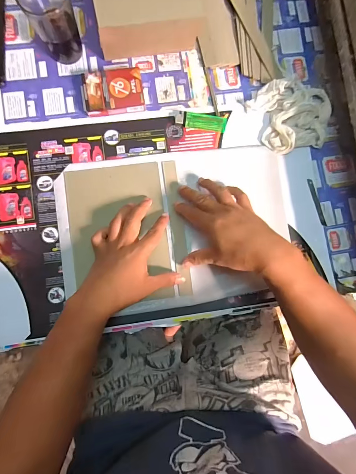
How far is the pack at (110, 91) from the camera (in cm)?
41.9
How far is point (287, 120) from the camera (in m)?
0.42
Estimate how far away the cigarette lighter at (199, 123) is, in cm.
43.0
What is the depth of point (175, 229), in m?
0.41
